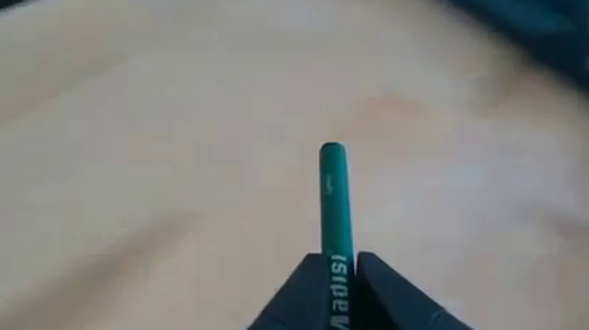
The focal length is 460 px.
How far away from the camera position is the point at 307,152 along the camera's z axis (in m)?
0.183

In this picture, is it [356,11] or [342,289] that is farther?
[356,11]

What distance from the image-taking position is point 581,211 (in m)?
0.207

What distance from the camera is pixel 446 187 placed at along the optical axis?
0.193 meters

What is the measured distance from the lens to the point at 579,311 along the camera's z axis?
17.3cm

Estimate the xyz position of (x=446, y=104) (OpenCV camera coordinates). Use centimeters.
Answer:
(7.5, -2.9, 22.7)

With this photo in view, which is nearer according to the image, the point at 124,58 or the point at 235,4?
the point at 124,58

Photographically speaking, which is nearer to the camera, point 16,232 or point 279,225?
point 16,232

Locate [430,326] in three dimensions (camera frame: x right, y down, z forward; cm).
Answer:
(2.0, 2.4, 6.7)

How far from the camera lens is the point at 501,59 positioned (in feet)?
0.873

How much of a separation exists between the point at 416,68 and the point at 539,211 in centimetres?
9.2

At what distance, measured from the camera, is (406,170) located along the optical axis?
19.3 centimetres

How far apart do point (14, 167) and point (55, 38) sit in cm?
6.4

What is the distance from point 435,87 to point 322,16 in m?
0.069

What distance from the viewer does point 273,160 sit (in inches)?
6.93

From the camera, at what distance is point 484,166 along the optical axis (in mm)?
207

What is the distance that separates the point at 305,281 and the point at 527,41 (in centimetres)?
26.2

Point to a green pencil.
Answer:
[336,226]
